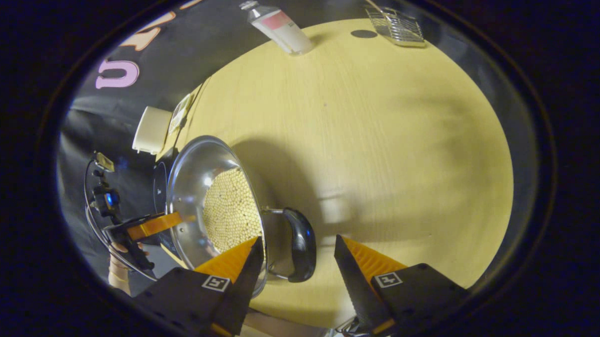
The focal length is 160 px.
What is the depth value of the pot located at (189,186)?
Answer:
27.5 cm
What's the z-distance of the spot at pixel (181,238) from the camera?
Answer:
23.8 cm
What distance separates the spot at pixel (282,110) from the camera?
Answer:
23.9 cm
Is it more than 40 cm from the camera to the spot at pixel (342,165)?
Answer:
no
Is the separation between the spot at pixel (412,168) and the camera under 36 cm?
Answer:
yes
